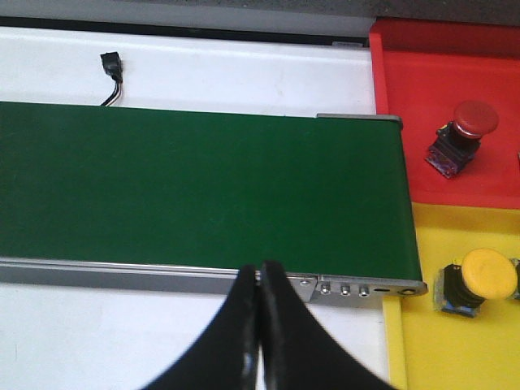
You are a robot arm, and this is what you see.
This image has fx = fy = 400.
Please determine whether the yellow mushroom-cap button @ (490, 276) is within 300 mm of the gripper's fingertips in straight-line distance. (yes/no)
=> yes
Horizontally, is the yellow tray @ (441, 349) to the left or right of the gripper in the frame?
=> right
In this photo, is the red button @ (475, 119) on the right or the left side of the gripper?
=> right
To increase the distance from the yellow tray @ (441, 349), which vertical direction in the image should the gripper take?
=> up
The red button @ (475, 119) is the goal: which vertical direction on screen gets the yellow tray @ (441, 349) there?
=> up
